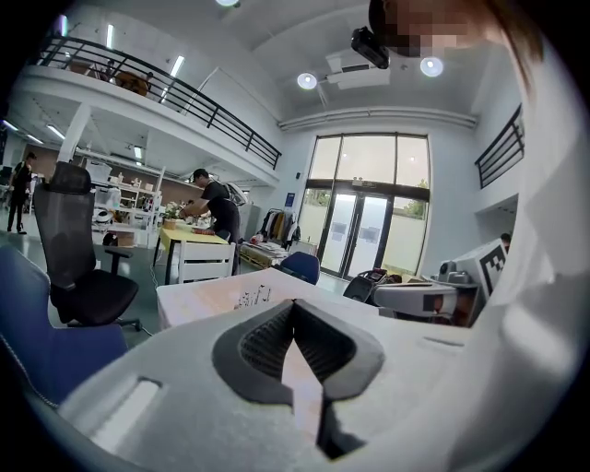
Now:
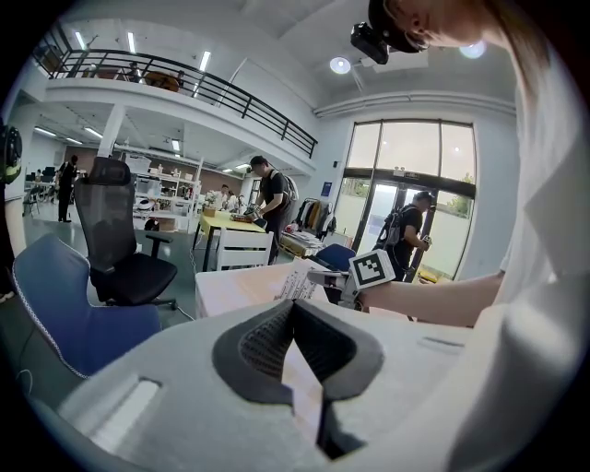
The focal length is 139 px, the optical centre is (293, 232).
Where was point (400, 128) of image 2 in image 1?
[359, 141]
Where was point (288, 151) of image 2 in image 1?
[252, 162]
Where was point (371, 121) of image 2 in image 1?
[333, 135]
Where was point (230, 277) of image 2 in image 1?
[192, 290]
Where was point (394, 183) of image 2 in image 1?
[353, 192]
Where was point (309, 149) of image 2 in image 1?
[273, 161]
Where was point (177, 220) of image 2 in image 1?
[136, 234]
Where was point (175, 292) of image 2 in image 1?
[138, 312]
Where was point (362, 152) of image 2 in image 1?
[323, 164]
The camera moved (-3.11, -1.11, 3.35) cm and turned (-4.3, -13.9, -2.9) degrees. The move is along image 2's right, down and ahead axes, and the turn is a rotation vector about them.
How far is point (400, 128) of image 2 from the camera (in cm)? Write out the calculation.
Same point in image 1: (359, 141)
Lens distortion: too large to triangulate
Depth by eye ≈ 286.0 cm
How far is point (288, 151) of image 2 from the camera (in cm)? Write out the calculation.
Same point in image 1: (252, 162)
Lens distortion: too large to triangulate
Depth by eye ≈ 369.0 cm
